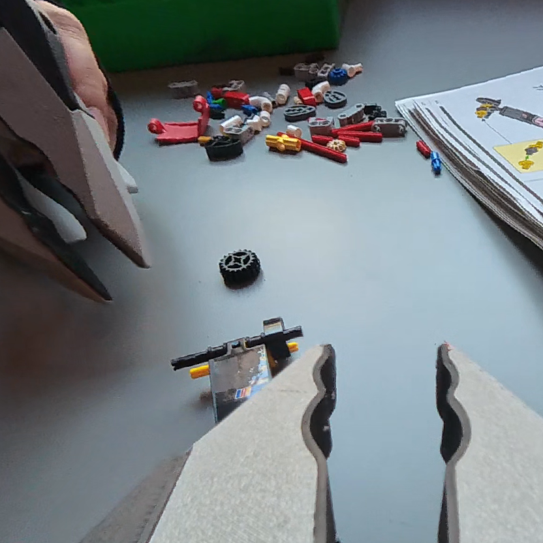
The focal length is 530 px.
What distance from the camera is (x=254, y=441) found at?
9.6cm

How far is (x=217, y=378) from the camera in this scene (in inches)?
8.37

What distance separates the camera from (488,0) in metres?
0.528

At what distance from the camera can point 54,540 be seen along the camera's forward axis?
0.199 m
